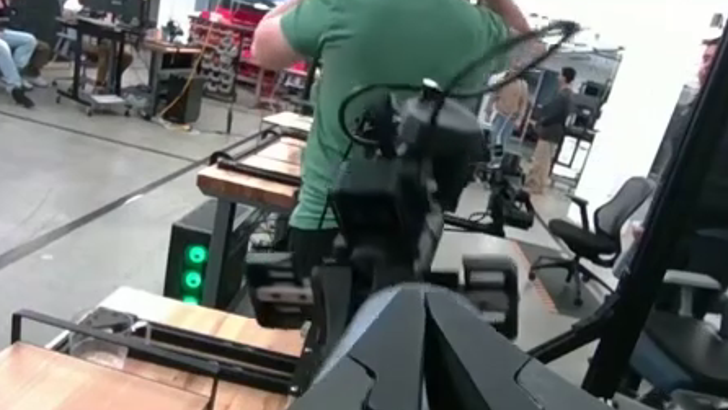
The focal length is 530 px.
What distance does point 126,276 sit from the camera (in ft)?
8.38

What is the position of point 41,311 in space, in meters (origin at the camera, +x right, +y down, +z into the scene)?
(-1.302, 0.430, 2.152)

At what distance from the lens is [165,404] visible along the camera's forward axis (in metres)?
0.48

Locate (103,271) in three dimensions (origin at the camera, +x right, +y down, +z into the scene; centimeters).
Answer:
(-124.7, 32.3, 255.8)

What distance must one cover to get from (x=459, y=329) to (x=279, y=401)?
72.2 cm

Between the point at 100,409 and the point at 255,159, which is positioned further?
the point at 255,159

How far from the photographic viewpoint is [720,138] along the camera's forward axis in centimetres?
61.2

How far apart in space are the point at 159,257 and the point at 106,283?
1.245 feet

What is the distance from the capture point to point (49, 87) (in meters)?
5.47

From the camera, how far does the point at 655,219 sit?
0.66 meters

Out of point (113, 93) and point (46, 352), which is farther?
point (113, 93)

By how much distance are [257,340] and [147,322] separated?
16.9 centimetres

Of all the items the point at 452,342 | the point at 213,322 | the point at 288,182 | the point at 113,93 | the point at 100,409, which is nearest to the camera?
the point at 452,342

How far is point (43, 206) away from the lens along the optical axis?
10.118 feet

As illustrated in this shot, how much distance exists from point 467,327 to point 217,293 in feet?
6.79

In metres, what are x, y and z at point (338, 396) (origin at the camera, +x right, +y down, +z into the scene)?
(-0.003, 0.023, 0.062)

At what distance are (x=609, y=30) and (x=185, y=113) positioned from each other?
13.149 feet

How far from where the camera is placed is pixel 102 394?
468 mm

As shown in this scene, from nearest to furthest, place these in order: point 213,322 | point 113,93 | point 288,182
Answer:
point 213,322
point 288,182
point 113,93

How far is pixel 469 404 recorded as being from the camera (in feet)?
0.23

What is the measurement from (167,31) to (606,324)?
5304 millimetres

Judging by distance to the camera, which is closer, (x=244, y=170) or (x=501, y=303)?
(x=501, y=303)

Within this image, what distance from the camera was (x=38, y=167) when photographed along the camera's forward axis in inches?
144.10
